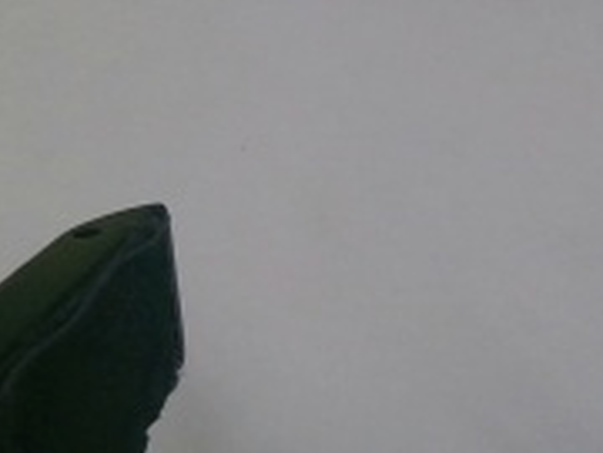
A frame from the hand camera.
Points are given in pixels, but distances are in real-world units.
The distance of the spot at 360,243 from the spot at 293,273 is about 2.2 cm.
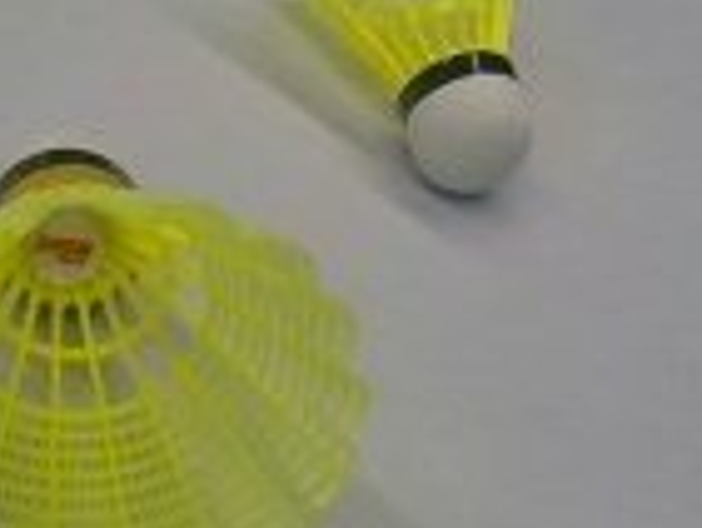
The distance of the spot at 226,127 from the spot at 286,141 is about 1.3 cm.
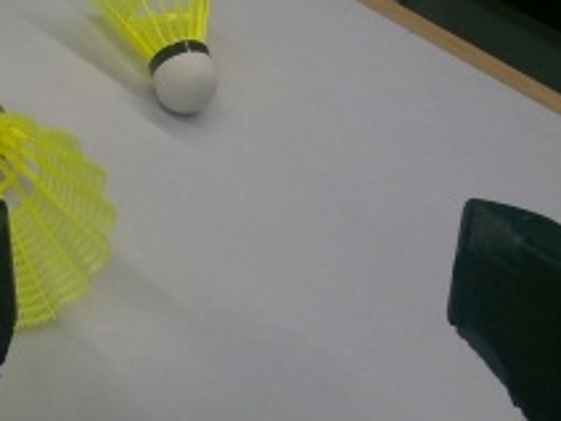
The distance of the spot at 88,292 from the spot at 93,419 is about 3.8 cm.
